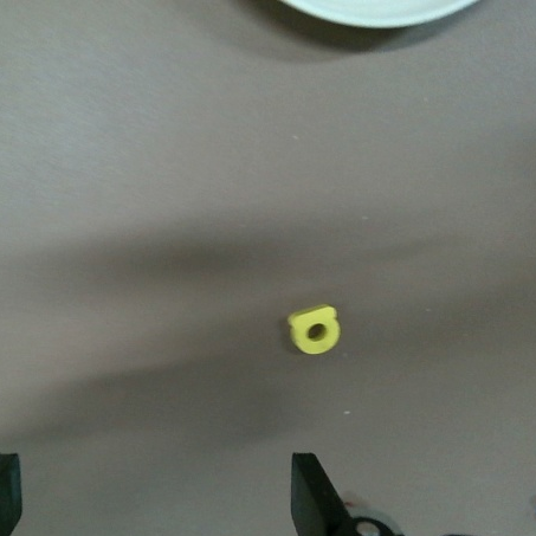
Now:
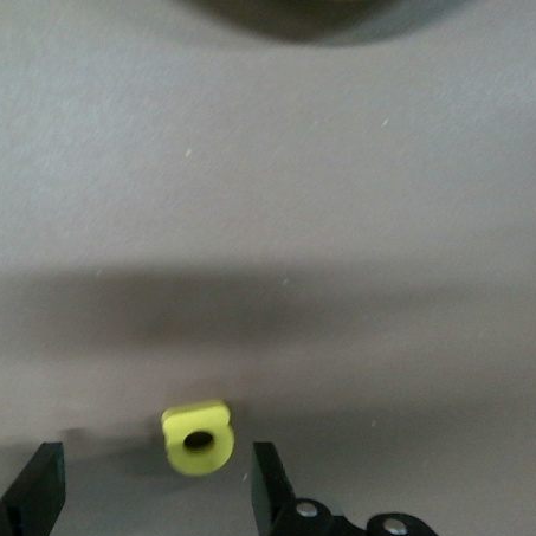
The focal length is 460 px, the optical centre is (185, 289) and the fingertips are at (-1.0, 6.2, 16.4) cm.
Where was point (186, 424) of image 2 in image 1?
[306, 321]
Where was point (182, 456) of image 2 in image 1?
[306, 341]
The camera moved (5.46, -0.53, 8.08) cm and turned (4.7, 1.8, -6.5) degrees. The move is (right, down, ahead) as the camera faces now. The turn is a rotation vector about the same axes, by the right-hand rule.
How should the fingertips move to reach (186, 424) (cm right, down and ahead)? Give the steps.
In image 1: (306, 321)
Lens distortion: small
Without the rotation = (306, 321) rotated by (-4.7, -1.8, 6.5) degrees = (285, 372)
Shift in x = 285 - 186 = 99 px
Pixels from centre = 285 - 185 = 100 px
Depth = (focal length · move right - pixels from centre · move ahead) / shift = (460 · 5.46 - 100 · 8.08) / 99 = (2511.6 - 808) / 99 = 1703.6 / 99 = 17.2 cm
Right of the camera = (x - centre x) · depth / focal length = (186 - 185) · 17.2 / 460 = 0.0 cm
Down from the camera = (y - centre y) · depth / focal length = (424 - 289) · 17.2 / 460 = 5.0 cm
Offset = (right, down, depth) - fingertips = (0.0, 5.0, 17.2) - (-1.0, 6.2, 16.4) = (1.0, -1.2, 0.8) cm
Is that point where the fingertips would close? maybe
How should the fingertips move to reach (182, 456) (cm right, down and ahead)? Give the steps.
In image 1: (306, 341)
Lens distortion: small
Without the rotation = (306, 341) rotated by (-4.7, -1.8, 6.5) degrees = (283, 392)
Shift in x = 283 - 182 = 101 px
Pixels from centre = 283 - 185 = 98 px
Depth = (focal length · move right - pixels from centre · move ahead) / shift = (460 · 5.46 - 98 · 8.08) / 101 = (2511.6 - 791.84) / 101 = 1719.76 / 101 = 17.0 cm
Right of the camera = (x - centre x) · depth / focal length = (182 - 185) · 17.0 / 460 = -0.1 cm
Down from the camera = (y - centre y) · depth / focal length = (456 - 289) · 17.0 / 460 = 6.2 cm
Offset = (right, down, depth) - fingertips = (-0.1, 6.2, 17.0) - (-1.0, 6.2, 16.4) = (0.9, 0.0, 0.6) cm
Is that point where the fingertips would close? maybe
